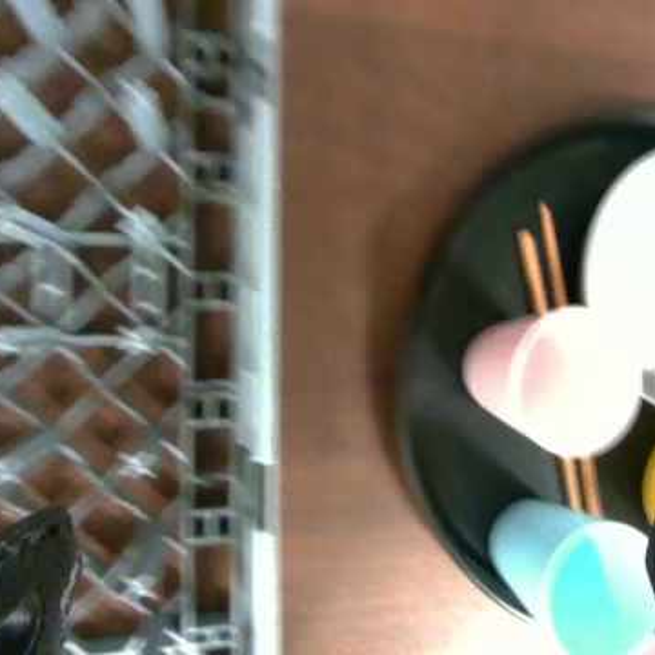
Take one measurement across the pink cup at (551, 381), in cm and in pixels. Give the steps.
True size ≈ 7.4 cm
Endpoints: (520, 430), (597, 313)
Size in the image = √((597 - 520)² + (430 - 313)²) = 140 px
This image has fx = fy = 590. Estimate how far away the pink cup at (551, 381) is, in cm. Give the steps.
Distance = focal length × true size / size in the image = 590 × 7.4 / 140 = 31.2 cm
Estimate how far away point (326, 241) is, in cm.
36.8
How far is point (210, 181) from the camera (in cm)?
33.5
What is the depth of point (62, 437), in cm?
32.5
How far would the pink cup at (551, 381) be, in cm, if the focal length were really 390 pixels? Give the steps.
Distance = focal length × true size / size in the image = 390 × 7.4 / 140 = 20.6 cm
